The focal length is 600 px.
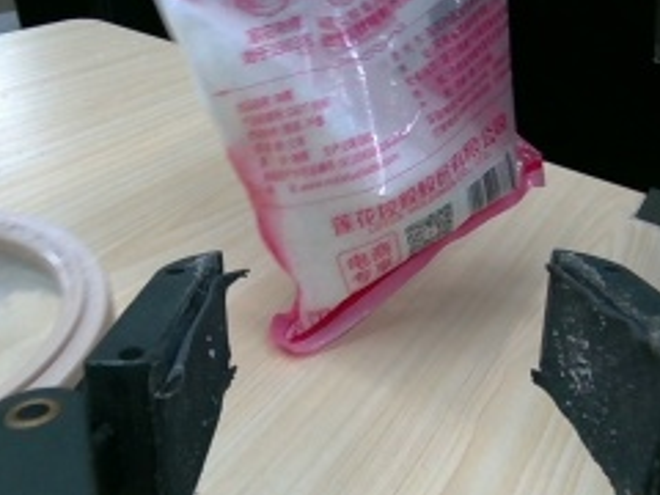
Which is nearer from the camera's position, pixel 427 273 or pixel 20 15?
pixel 427 273

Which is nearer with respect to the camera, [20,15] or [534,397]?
[534,397]

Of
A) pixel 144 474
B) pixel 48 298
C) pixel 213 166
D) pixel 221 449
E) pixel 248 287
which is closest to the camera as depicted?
pixel 144 474

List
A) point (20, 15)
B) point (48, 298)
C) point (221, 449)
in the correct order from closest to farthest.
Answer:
1. point (48, 298)
2. point (221, 449)
3. point (20, 15)

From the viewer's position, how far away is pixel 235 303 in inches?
10.26

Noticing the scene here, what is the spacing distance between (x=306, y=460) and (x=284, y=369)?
4.1 cm

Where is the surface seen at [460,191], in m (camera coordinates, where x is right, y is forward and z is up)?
(0.053, 0.242, 0.023)

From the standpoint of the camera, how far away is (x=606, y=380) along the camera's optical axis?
0.083 metres

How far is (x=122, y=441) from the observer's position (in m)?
0.072

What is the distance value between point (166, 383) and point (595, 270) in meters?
0.066

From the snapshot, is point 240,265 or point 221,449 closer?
point 221,449

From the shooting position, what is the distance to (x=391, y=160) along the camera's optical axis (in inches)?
8.83

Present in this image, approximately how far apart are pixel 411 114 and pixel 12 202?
0.213 metres

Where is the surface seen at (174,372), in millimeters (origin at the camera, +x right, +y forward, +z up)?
(-20, 75, -16)

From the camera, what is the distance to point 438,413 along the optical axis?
222mm

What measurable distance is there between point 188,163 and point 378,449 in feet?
0.714

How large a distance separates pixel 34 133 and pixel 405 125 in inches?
10.17

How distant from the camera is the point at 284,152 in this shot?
21.5cm

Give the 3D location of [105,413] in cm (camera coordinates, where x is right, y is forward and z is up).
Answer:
(-2.7, 7.1, -2.0)

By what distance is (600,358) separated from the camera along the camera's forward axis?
0.085 metres

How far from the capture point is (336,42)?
0.207m

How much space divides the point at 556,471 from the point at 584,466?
0.011 meters

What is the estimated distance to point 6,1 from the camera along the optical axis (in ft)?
5.023
